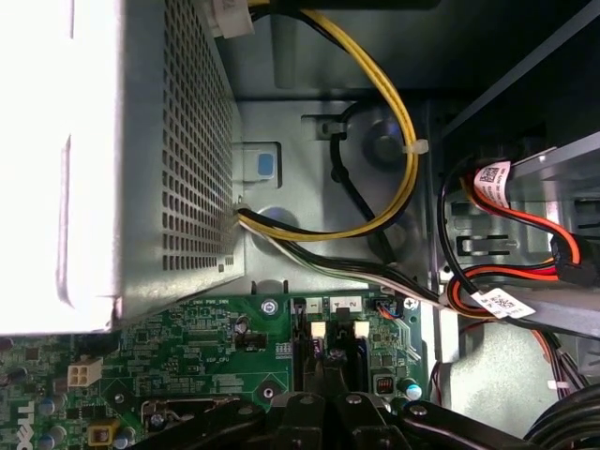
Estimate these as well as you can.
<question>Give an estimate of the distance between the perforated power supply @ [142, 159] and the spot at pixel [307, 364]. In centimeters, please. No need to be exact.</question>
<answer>15</answer>
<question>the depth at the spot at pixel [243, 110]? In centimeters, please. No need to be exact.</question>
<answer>21</answer>
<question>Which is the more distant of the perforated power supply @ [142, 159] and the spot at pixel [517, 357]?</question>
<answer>spot at pixel [517, 357]</answer>
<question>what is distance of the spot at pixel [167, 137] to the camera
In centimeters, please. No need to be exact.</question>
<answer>8</answer>
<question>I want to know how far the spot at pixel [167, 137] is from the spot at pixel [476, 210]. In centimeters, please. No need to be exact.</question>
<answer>18</answer>
